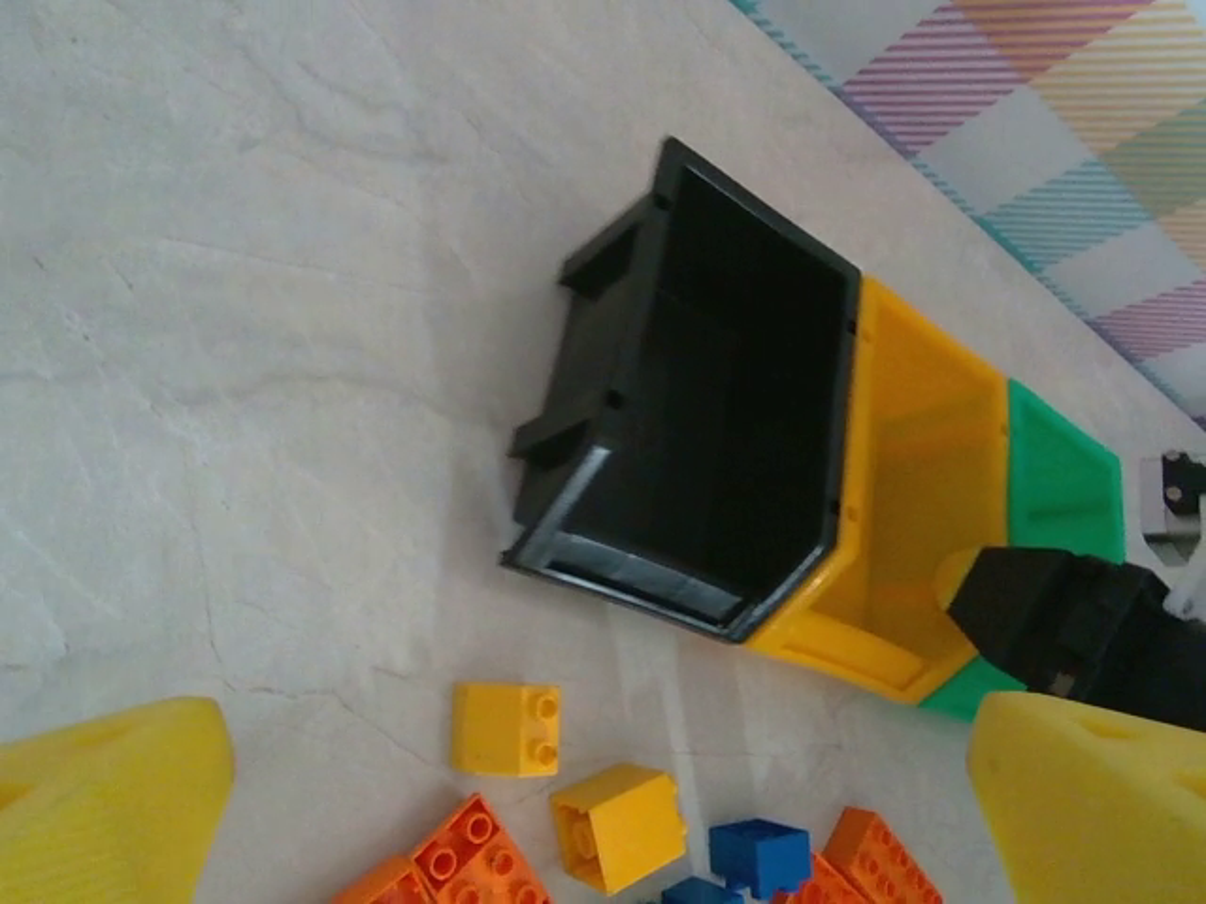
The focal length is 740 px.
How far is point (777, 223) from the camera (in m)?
0.321
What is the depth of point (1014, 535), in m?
0.376
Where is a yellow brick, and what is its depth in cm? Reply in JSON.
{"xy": [504, 724], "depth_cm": 26.9}
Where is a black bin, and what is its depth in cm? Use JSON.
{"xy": [681, 490], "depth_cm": 35.4}
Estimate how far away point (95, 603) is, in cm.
23.2
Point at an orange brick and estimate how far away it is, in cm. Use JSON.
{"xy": [869, 855], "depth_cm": 35.1}
